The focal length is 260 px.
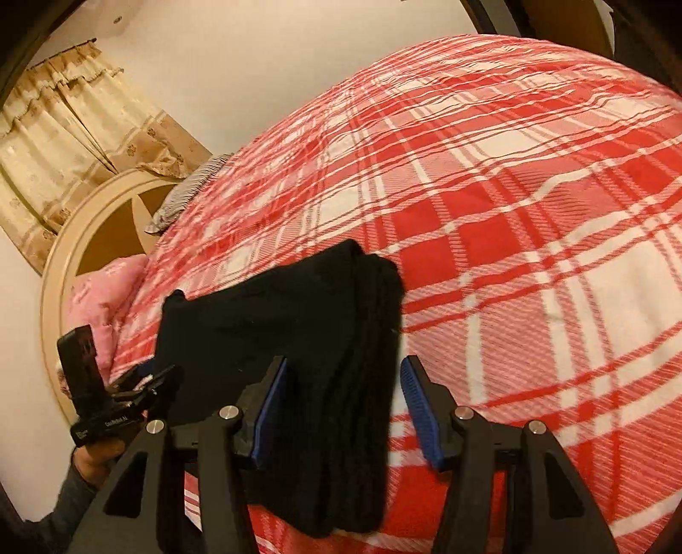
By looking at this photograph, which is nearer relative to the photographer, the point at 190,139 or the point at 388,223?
the point at 388,223

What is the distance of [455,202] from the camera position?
0.501 feet

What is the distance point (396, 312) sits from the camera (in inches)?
5.18

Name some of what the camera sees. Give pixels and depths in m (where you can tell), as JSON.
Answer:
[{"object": "headboard", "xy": [81, 230]}, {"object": "striped pillow", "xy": [188, 194], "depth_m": 1.140}]

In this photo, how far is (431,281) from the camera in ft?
0.431

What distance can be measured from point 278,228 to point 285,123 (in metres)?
0.928

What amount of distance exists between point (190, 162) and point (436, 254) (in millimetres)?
1980

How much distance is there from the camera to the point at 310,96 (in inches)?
66.33

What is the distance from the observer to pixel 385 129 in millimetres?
301

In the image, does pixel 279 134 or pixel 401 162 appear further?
pixel 279 134

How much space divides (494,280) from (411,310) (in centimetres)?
4.4

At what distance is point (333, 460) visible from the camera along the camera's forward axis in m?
0.097

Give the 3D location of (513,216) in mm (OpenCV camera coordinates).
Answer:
(93, -42, 117)

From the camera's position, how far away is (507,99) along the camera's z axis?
199mm

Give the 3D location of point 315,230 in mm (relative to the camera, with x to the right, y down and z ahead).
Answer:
(-27, -59, 241)

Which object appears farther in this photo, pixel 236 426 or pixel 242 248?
pixel 242 248

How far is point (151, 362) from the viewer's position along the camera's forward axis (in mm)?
252

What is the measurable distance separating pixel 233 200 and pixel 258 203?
16.1 centimetres
